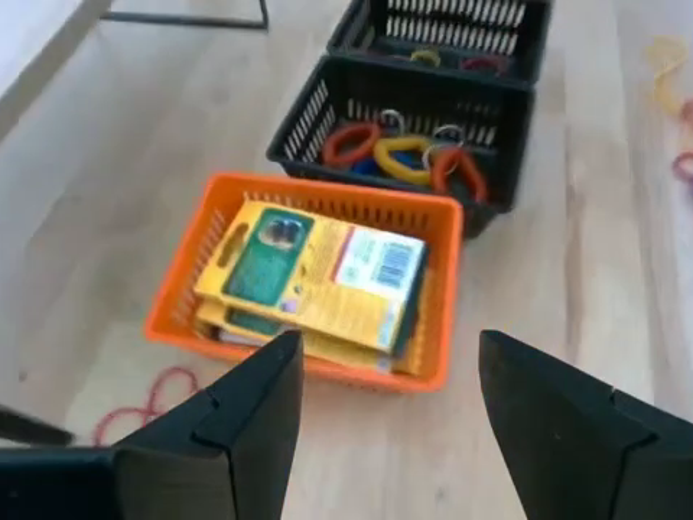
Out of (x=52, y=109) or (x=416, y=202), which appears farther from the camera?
(x=52, y=109)

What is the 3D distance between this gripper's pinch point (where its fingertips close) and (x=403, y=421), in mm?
171

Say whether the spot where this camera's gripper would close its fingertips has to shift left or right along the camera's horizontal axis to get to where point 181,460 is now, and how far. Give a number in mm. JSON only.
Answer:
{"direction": "left", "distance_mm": 27}

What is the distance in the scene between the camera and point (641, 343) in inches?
10.96

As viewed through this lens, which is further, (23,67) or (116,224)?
(116,224)

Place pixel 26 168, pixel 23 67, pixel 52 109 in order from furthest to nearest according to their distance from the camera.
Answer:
pixel 52 109
pixel 26 168
pixel 23 67

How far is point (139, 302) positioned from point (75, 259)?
6.6cm

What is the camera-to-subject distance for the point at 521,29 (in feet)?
1.277

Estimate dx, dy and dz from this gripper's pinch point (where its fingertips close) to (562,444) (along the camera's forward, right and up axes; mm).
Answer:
(-37, 24, -8)

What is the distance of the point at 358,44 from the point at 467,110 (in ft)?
0.403

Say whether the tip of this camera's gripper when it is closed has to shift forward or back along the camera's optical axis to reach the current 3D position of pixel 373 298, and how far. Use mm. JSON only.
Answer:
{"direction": "forward", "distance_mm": 143}

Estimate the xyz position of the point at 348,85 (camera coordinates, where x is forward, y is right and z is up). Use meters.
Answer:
(0.356, 0.002, 0.132)

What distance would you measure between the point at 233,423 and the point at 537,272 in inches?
11.09

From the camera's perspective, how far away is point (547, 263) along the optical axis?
1.017 feet

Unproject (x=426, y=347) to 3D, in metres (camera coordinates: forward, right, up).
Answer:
(0.240, 0.041, -0.045)

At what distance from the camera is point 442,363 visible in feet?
0.721

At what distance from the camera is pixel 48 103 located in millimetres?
423

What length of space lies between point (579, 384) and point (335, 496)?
0.670ft

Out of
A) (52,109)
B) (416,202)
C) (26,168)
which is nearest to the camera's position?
(416,202)

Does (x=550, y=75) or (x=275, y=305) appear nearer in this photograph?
(x=275, y=305)

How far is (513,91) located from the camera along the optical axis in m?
0.317

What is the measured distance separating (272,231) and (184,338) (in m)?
0.079

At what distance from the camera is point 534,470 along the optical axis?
0.081 m

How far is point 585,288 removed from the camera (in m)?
0.299

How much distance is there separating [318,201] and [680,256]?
0.792 ft

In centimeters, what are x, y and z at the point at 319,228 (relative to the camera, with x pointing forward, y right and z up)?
(27.6, -1.6, 1.8)

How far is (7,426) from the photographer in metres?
0.215
